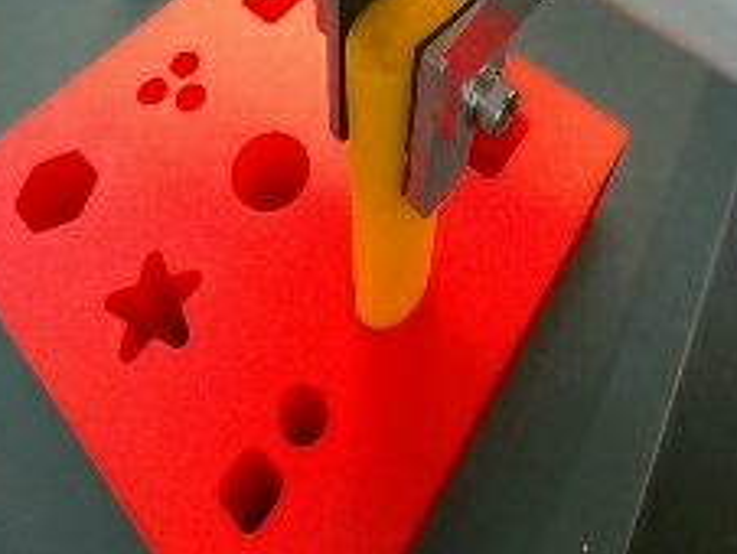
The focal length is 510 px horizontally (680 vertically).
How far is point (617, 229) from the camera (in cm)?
27.6
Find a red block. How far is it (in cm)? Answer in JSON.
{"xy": [194, 324], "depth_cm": 19.6}
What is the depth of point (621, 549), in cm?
20.6
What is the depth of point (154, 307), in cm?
21.7
